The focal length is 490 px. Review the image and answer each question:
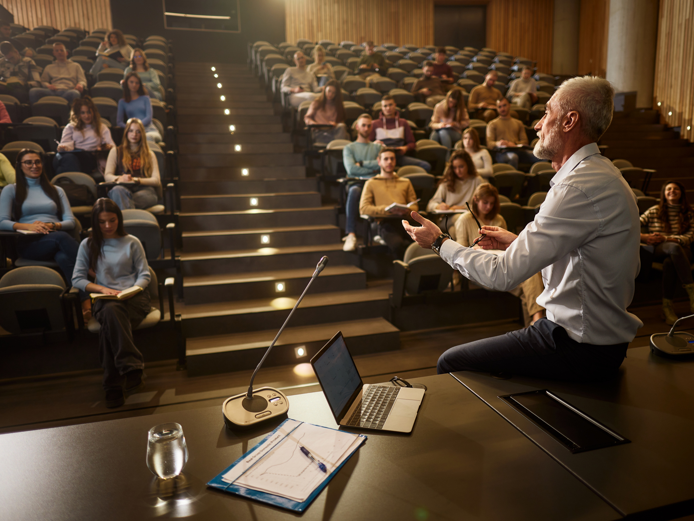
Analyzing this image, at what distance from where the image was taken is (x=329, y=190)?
475 centimetres

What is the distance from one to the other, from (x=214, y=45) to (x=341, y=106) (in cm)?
580

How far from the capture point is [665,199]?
3670mm

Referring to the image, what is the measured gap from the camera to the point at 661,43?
6.63m

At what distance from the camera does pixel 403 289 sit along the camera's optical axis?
10.2ft

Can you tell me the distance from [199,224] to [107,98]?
244 centimetres

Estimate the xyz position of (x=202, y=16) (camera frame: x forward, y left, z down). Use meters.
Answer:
(9.52, 2.78, -4.70)

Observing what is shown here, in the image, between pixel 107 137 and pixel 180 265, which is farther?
pixel 107 137

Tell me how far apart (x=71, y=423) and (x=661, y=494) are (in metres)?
2.33

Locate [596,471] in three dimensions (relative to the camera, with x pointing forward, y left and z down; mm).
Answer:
(895, -464, 392)

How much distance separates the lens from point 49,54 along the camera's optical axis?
681 centimetres

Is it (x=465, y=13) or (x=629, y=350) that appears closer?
(x=629, y=350)

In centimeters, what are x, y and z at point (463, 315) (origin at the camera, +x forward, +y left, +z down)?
(336, -81, 38)

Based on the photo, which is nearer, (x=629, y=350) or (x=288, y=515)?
(x=288, y=515)

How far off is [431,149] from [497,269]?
12.4ft

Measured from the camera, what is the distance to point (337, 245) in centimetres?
391

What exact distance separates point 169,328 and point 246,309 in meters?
0.47

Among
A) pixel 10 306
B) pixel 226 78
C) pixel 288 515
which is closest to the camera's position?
pixel 288 515

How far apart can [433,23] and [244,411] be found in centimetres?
1132

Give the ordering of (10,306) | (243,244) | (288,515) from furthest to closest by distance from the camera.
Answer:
(243,244), (10,306), (288,515)

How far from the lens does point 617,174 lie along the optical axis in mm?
1153

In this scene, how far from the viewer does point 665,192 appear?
12.0 ft

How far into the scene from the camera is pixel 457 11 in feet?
35.2
